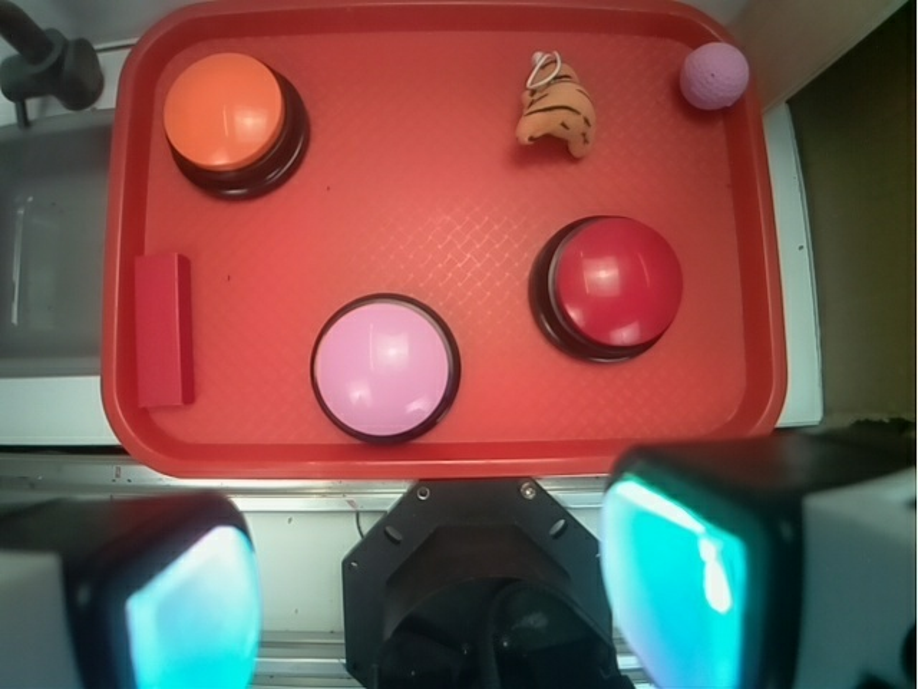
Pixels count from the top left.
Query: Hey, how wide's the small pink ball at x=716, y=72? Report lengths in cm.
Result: about 4.1 cm
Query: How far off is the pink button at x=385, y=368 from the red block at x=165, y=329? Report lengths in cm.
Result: about 13.7 cm
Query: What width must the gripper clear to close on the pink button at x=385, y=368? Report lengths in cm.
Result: about 8.0 cm
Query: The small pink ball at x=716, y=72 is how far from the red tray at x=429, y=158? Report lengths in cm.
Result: about 18.2 cm
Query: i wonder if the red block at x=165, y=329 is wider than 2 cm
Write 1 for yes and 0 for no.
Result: 1
